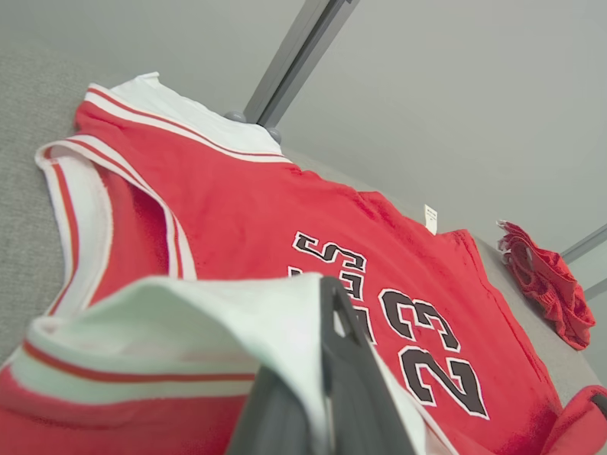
Which side of the image would the red garment near (183,201) move toward on its way to the red fabric near (537,266), the left or the right?
A) left
B) right

B

Which way does the red garment near (183,201) need to move relative to the camera to reach the red fabric near (537,266), farther or closer?
A) farther
B) closer

A

Is the red fabric near (537,266) too wide to go between the gripper's fingers at their full opening of 4 centimetres?
A) Yes
B) No

A

